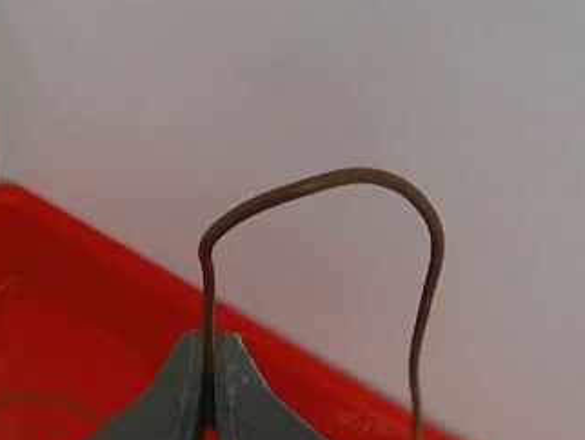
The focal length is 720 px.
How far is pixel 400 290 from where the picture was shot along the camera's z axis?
35.3 centimetres

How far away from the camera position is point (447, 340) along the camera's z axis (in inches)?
14.33

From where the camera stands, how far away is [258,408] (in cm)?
9.9

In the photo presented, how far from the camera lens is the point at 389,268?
347mm

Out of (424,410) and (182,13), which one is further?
(424,410)

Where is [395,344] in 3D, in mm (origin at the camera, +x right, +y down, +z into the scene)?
(52, 67, 382)

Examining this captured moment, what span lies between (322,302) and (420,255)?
0.241ft

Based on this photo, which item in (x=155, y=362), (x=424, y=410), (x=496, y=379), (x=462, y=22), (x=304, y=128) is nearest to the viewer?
(x=462, y=22)

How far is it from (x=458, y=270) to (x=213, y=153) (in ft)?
0.413

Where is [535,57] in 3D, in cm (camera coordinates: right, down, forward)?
(7.9, -5.3, 25.2)

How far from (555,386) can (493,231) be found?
0.098 m

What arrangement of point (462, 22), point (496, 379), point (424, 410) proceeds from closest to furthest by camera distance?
point (462, 22) → point (496, 379) → point (424, 410)

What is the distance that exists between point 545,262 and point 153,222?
0.208 metres

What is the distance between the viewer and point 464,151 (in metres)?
0.287

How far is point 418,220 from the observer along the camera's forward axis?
32.0 cm

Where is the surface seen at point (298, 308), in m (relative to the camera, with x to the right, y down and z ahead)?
(0.001, 0.050, 0.397)

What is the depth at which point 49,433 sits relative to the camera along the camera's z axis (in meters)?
0.413

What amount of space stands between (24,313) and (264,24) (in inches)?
10.95

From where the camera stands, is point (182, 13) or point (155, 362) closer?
point (182, 13)

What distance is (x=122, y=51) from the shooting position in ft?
1.066

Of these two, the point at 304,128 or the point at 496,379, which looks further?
the point at 496,379

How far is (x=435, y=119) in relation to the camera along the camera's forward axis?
28.3cm

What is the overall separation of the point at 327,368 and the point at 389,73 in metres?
0.196
